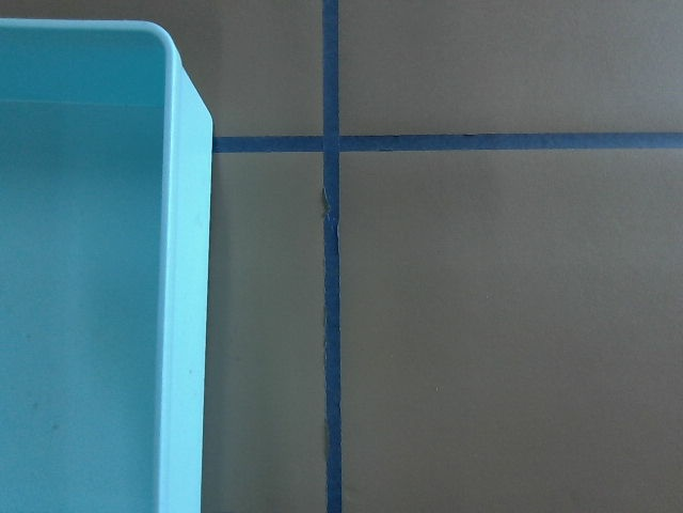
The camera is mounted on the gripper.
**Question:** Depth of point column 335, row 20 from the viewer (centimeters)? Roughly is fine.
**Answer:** about 32 centimeters

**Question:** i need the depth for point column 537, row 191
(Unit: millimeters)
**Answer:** about 325 millimeters

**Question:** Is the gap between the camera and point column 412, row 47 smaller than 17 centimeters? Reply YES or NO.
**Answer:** NO

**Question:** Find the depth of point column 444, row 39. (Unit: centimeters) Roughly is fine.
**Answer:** about 32 centimeters

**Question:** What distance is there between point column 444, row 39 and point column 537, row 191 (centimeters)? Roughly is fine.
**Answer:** about 12 centimeters

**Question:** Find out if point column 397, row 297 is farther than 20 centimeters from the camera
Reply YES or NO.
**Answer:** YES

